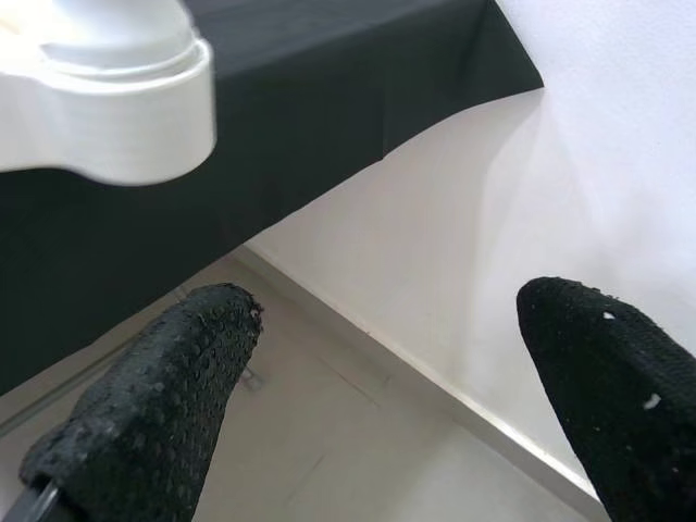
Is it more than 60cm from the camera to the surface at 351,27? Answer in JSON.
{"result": false}
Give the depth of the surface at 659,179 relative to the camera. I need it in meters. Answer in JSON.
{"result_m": 0.462}
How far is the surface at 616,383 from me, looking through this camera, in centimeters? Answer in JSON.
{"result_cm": 6.7}
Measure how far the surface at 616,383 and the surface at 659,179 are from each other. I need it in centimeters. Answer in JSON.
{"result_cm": 49.7}
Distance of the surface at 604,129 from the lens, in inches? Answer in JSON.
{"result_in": 18.6}
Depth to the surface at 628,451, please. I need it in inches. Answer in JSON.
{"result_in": 2.5}
